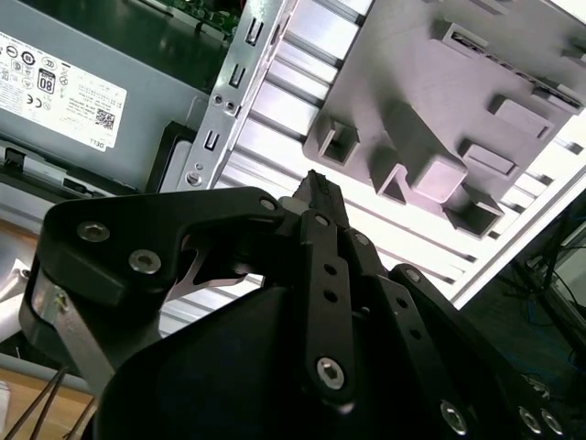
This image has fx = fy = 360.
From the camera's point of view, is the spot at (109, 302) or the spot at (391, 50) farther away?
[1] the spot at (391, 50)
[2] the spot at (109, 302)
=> [1]
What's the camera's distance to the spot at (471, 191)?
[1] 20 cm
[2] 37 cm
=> [2]
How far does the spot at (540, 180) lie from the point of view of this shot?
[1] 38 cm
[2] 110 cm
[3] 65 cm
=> [1]
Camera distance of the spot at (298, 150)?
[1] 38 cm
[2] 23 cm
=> [1]
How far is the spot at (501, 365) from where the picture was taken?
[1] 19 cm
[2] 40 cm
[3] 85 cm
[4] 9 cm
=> [4]
